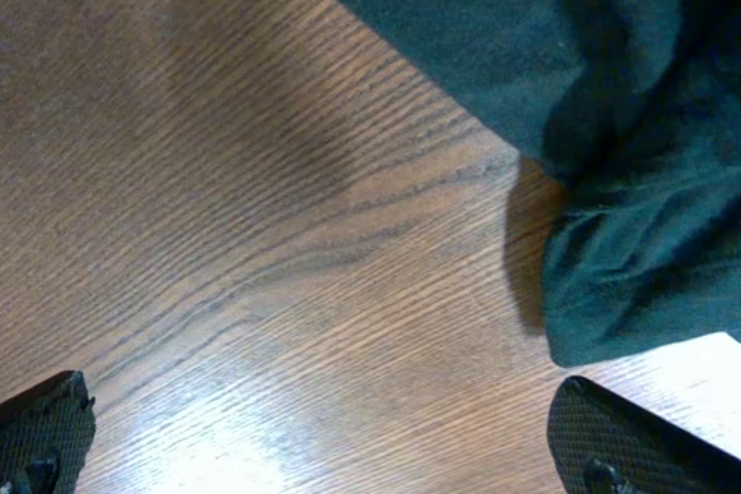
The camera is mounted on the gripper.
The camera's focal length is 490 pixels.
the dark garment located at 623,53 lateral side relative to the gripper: Right.
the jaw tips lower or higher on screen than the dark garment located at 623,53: Lower.
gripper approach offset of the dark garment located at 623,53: 1.8 in.
